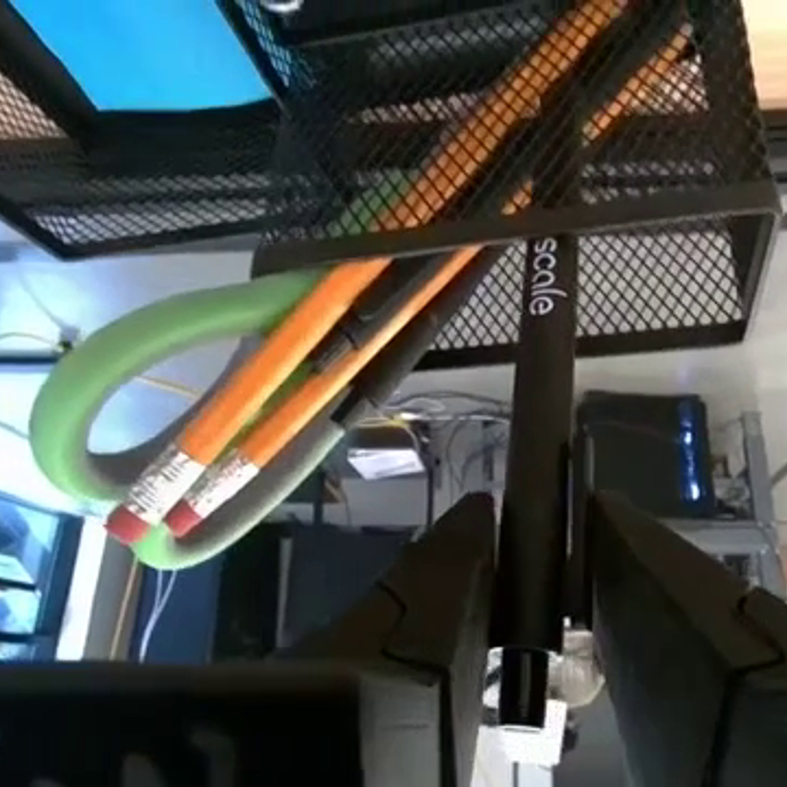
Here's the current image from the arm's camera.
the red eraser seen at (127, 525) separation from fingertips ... 8.4 cm
